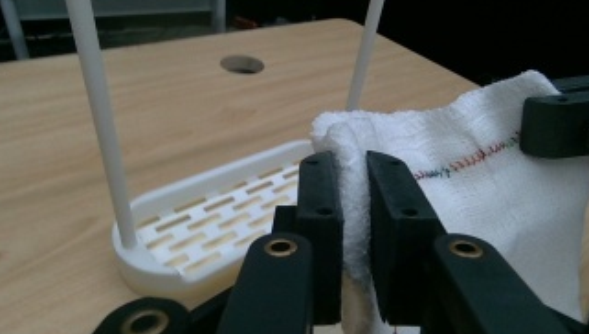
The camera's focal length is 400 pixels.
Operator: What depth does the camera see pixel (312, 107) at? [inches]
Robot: That's 15.7 inches.
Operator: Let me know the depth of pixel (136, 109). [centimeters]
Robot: That's 35.5 centimeters.
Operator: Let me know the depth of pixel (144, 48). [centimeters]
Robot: Looks like 44.8 centimeters.
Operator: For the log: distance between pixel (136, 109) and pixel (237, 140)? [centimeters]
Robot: Somewhere around 9.7 centimeters.
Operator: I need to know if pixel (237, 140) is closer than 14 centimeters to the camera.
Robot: no
